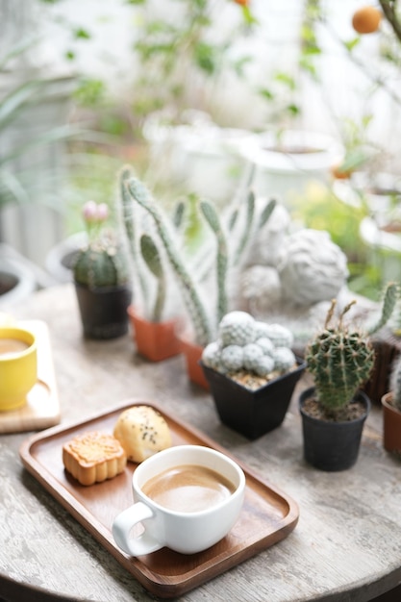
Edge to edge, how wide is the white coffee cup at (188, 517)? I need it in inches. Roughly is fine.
Around 3in, I'd say.
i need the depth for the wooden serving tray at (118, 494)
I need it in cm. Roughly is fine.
101cm.
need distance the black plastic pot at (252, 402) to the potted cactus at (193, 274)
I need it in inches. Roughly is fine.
8in
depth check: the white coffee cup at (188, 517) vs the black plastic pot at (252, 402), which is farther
The black plastic pot is further away.
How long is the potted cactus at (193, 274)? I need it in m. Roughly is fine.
It comes to about 0.20m.
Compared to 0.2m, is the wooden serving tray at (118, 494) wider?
no
